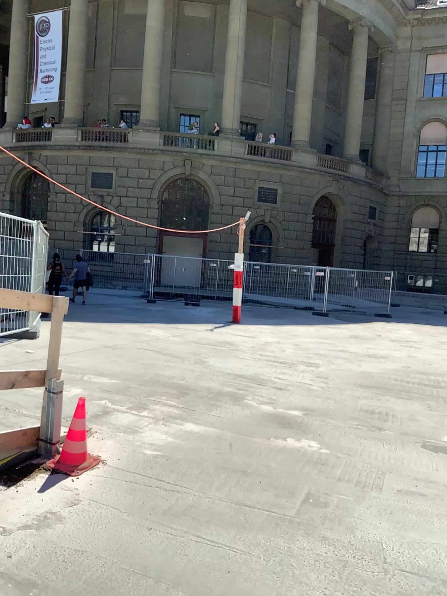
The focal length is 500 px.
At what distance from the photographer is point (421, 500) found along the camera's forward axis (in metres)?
3.21

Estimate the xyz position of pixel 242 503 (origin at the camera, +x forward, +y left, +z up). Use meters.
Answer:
(3.04, -0.11, -1.26)

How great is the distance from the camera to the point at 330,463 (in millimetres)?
3641

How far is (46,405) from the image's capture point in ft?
11.7

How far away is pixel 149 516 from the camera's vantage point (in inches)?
112

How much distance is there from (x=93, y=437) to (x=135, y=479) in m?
0.75

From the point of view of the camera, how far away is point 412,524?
292 cm

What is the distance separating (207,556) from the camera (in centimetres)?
252

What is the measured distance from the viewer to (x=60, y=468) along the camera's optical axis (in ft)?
10.9

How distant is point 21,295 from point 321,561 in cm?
244

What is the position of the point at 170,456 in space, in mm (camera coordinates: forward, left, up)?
(3650, 399, -1171)

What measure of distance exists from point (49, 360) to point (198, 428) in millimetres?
1355

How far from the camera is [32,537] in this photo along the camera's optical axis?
8.51ft

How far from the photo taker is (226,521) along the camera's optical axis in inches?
112

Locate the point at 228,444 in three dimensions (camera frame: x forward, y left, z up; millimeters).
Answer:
(3883, -29, -1155)
